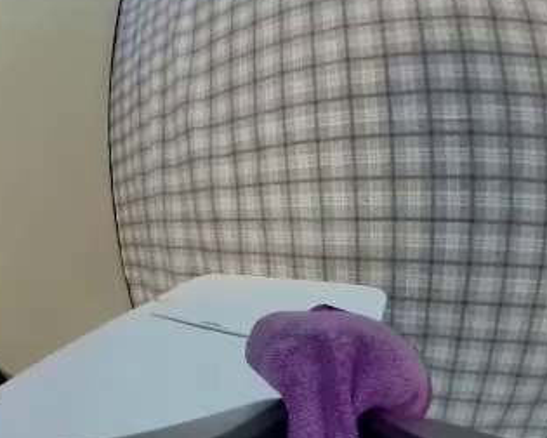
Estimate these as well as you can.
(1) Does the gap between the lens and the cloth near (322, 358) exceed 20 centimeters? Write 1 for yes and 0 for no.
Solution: 0
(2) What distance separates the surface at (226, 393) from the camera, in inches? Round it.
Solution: 9 inches
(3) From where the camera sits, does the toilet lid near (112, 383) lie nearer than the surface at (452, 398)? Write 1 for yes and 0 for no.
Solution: 1
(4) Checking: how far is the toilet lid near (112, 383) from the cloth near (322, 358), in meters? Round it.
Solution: 0.29 meters
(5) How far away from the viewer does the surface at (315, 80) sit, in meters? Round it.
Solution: 0.56 meters
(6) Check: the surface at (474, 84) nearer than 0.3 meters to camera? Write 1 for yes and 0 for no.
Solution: 0
